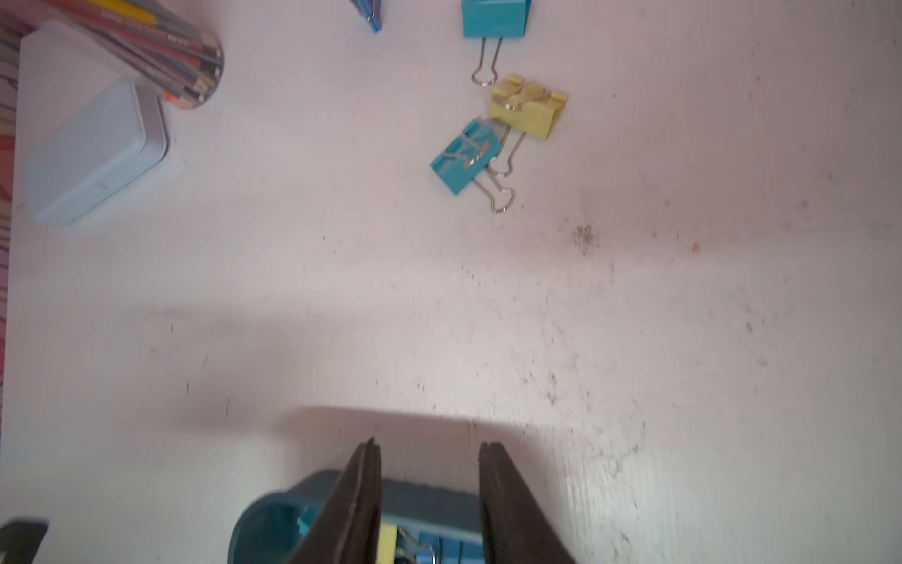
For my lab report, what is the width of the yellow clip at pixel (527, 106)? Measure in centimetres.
My estimate is 5.3 centimetres.

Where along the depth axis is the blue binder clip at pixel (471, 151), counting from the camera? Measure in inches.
Looks like 9.9 inches.

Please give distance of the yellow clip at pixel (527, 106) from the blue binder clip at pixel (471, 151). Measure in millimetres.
About 50 millimetres, straight-line.

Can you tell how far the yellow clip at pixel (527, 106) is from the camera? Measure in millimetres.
Roughly 231 millimetres from the viewpoint.

